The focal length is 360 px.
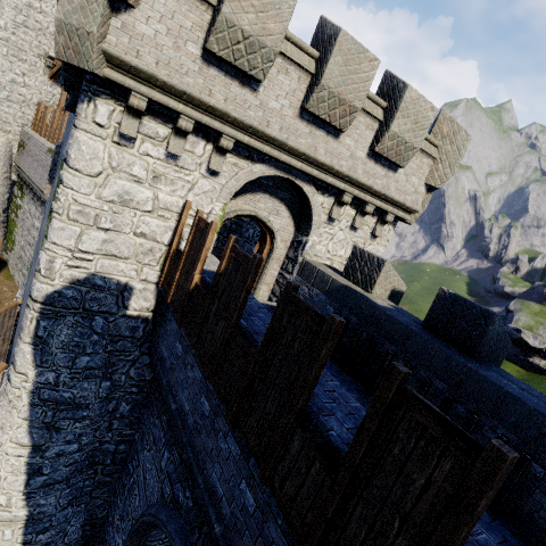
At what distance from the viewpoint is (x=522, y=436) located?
17.9ft

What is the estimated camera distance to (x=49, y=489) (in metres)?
9.64

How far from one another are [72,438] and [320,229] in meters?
8.80

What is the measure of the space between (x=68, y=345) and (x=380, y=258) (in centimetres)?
791

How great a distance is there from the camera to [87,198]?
26.2 feet

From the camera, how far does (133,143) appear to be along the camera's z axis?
799cm

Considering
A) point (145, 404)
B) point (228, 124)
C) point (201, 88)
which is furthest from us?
point (145, 404)

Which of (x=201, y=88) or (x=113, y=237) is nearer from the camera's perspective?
(x=201, y=88)

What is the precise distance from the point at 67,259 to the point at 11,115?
84.1 feet

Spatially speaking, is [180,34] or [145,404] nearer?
[180,34]

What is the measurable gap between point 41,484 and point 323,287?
8775 millimetres

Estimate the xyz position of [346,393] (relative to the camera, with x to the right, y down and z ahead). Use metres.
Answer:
(1.03, 1.67, 5.02)

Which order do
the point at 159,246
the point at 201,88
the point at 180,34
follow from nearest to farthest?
the point at 180,34
the point at 201,88
the point at 159,246

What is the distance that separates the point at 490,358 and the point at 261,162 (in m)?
6.97

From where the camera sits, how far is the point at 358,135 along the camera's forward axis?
32.5 ft

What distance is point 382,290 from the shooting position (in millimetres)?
9475

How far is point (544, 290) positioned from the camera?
60433 millimetres

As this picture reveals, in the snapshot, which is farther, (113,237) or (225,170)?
(225,170)

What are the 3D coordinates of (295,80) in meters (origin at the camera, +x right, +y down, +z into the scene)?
(0.53, -4.51, 8.54)

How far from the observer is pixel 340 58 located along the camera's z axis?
8.29 metres

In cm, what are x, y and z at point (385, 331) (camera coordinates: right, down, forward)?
(250, 130, 798)

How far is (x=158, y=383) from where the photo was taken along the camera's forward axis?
8.71 meters

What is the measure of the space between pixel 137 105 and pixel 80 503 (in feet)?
35.4
